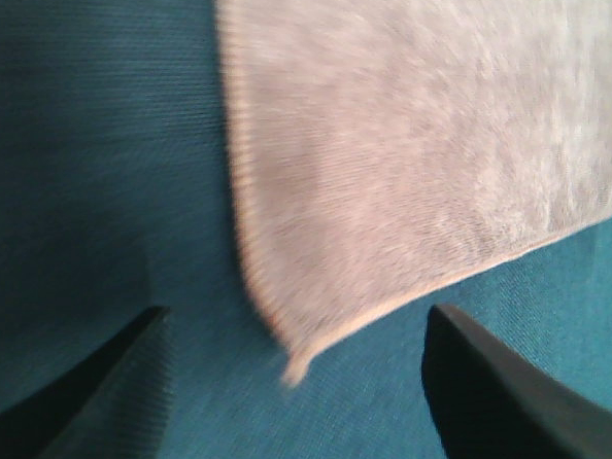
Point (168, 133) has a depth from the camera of 5.3 in.
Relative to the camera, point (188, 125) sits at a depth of 5.4 in.
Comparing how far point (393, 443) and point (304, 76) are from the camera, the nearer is point (304, 76).
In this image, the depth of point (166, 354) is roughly 4.4 in.
